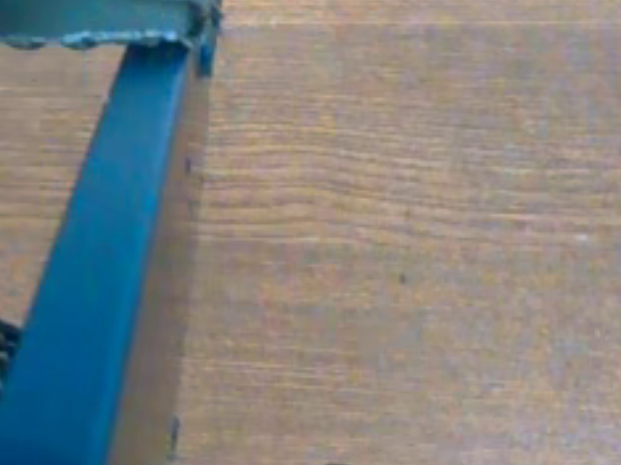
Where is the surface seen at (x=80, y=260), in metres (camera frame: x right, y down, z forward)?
(-0.022, 0.003, 0.080)

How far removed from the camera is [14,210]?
376mm

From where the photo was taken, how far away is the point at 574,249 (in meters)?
0.383

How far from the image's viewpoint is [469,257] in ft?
1.247

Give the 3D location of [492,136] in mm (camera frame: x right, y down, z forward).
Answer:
(78, -43, 397)

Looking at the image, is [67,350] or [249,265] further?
[249,265]

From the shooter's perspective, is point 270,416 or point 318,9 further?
point 318,9

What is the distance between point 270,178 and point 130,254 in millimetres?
306

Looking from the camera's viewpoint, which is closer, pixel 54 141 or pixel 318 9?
pixel 54 141

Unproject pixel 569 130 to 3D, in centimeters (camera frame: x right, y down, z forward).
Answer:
(11.1, -4.5, 40.0)

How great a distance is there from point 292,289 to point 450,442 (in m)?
0.087

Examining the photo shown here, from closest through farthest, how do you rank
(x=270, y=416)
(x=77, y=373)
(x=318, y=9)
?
(x=77, y=373) → (x=270, y=416) → (x=318, y=9)

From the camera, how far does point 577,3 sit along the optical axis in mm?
420

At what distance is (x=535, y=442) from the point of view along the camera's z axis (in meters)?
0.359

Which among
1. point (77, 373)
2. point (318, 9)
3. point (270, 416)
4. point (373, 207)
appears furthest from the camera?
point (318, 9)

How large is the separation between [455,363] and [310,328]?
0.060 meters

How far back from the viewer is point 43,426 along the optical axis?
6.8cm

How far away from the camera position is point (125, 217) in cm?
8.5

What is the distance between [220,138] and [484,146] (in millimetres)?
117

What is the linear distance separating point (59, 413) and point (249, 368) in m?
0.295

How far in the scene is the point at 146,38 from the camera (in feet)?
0.340

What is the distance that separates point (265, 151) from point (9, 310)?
5.30 inches

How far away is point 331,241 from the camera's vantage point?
37.9cm
